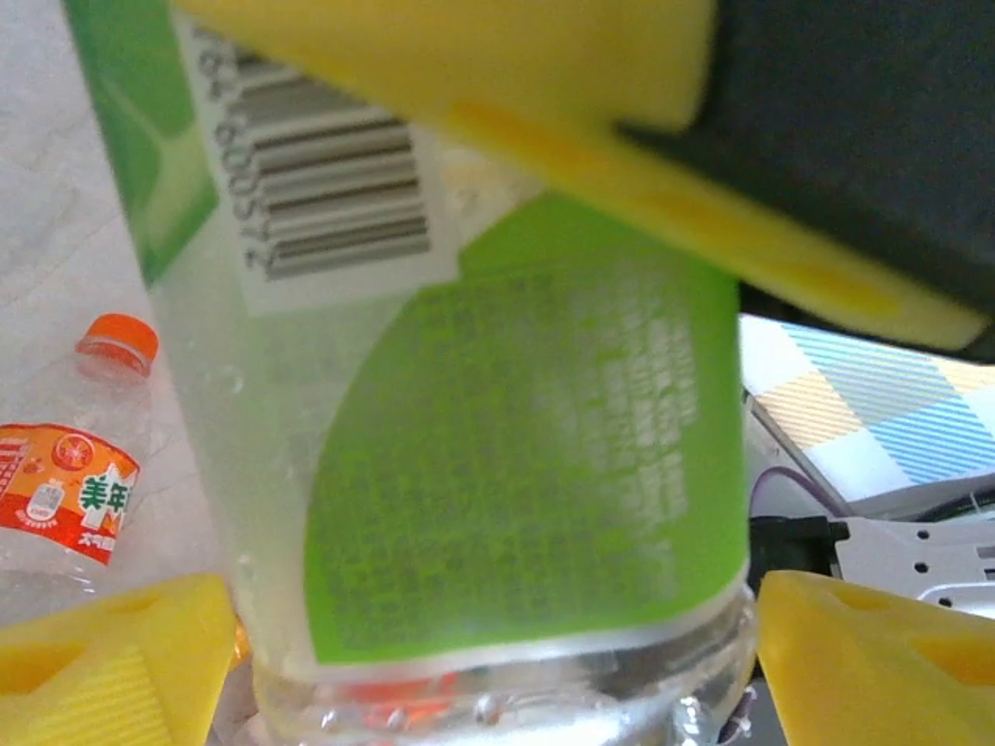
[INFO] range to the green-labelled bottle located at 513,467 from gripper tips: 4.5 centimeters
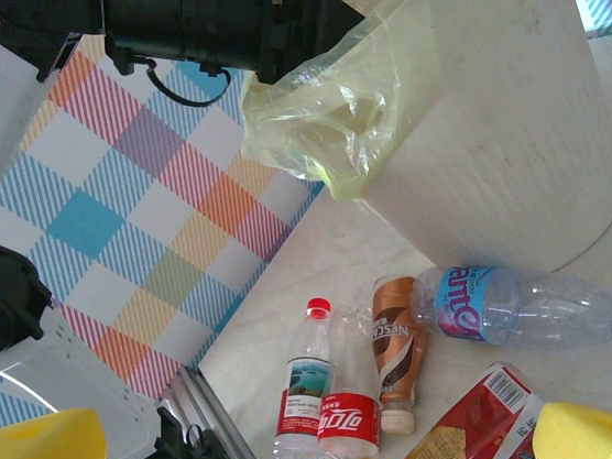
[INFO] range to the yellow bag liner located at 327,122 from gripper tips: 24.3 centimeters
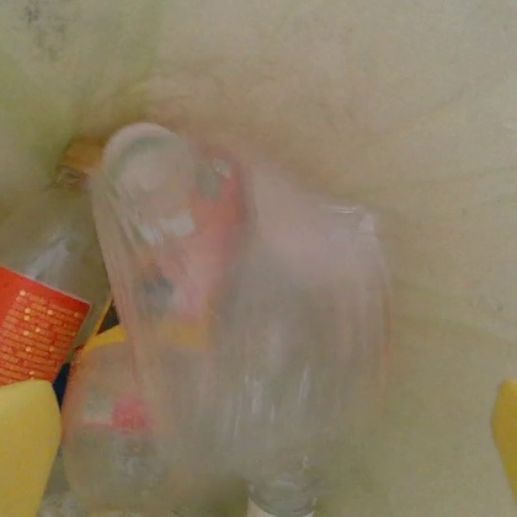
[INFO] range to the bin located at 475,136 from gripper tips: 11.0 centimeters
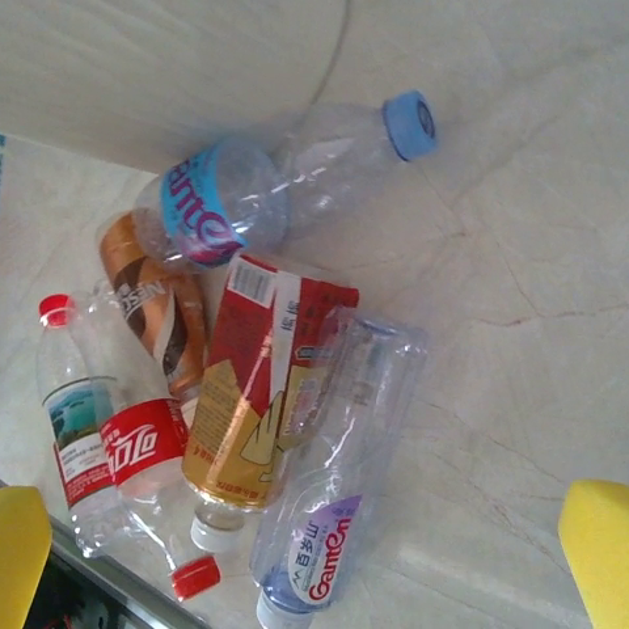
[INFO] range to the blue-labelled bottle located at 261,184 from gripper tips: 22.2 centimeters
